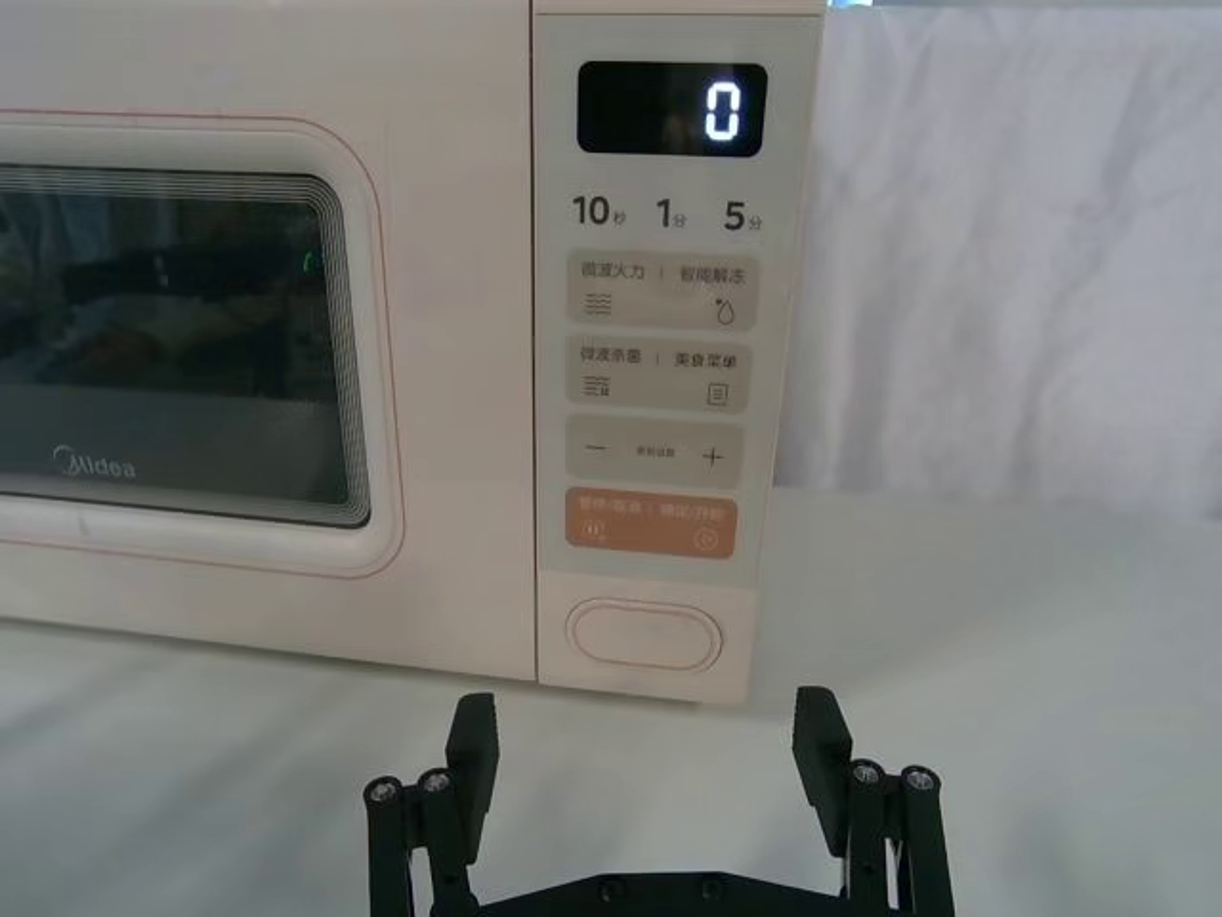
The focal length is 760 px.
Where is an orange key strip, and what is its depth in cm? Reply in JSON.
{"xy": [653, 524], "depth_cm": 25.9}
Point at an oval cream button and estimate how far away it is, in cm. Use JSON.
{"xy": [646, 635], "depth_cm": 27.8}
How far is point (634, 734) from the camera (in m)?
0.288
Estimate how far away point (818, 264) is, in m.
0.535
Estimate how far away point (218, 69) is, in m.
0.224
